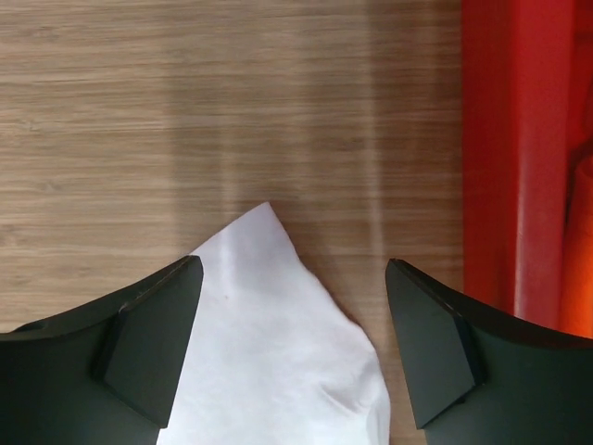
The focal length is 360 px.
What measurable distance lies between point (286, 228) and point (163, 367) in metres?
0.086

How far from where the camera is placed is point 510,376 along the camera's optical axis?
63mm

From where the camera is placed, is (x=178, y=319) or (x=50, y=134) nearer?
(x=178, y=319)

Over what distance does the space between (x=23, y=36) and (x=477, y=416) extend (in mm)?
221

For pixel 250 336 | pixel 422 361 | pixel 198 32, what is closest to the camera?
pixel 422 361

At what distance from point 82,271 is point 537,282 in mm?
199

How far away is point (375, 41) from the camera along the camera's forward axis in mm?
155

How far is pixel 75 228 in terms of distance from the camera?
182 mm

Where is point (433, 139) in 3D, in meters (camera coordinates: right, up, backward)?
(0.061, 0.037, -0.163)

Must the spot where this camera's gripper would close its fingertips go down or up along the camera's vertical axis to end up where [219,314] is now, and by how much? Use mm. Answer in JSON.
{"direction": "down", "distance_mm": 30}

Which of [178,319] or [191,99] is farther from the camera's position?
[191,99]

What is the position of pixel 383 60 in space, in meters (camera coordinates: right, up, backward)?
(0.037, 0.070, -0.157)

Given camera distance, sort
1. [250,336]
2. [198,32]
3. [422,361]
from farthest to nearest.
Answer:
[250,336] > [198,32] > [422,361]

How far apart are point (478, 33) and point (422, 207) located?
76 mm

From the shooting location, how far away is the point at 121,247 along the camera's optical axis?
0.183 meters

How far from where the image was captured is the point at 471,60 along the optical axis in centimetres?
13.7

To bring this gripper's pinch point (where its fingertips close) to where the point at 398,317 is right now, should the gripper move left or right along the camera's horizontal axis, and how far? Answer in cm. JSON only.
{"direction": "right", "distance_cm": 3.9}

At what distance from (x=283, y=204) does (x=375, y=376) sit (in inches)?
4.10

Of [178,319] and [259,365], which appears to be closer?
[178,319]

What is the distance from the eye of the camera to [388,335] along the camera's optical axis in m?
0.187

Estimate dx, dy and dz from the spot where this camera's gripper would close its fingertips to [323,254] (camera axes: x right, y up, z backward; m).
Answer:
(0.016, 0.002, -0.029)

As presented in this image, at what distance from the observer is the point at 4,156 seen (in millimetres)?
175

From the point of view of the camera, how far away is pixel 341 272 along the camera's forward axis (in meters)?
0.180

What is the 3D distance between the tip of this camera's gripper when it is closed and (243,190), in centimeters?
4.7

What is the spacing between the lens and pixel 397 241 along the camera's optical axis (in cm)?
17.5

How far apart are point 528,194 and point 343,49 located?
10.3 cm

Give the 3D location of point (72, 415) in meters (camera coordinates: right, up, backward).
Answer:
(-0.044, -0.038, -0.070)
